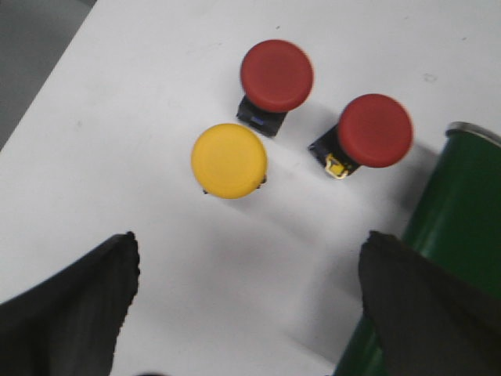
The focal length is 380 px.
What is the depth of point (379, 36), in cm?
28.1
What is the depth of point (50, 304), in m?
0.073
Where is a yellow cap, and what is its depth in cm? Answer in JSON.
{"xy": [228, 154], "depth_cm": 19.2}
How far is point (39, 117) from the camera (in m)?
0.263
